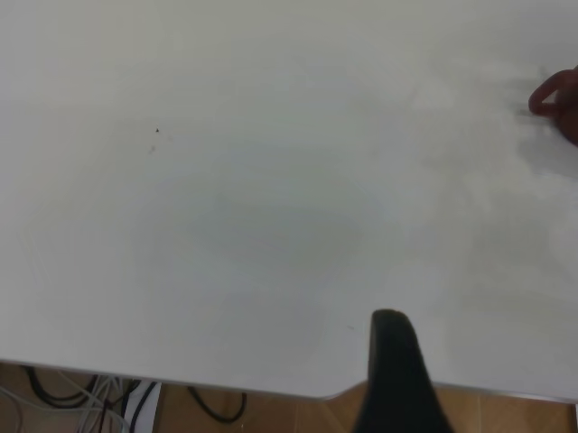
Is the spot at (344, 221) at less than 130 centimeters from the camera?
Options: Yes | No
Yes
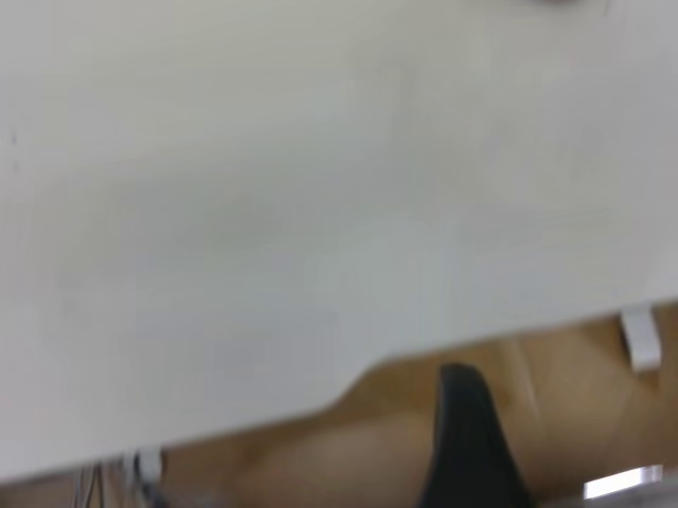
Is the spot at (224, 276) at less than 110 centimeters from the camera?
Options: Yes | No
Yes
